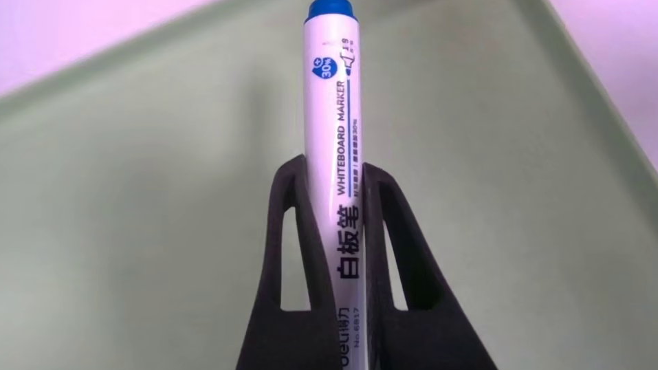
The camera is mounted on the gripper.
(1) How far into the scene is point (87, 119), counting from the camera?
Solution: 0.222 m.
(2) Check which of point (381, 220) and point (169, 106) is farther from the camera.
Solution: Point (169, 106), it's more distant.
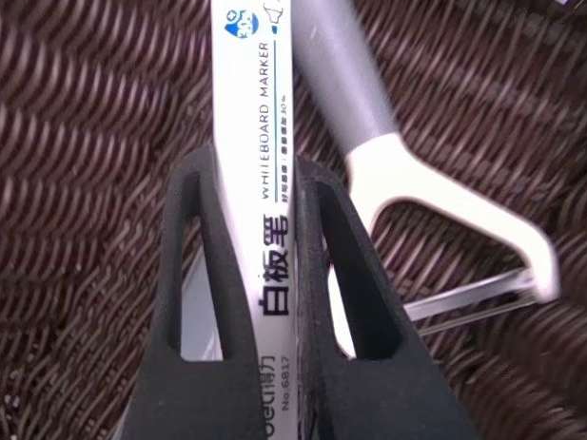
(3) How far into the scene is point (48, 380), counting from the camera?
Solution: 0.237 m.
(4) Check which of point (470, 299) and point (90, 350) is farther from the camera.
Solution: Point (90, 350), it's more distant.
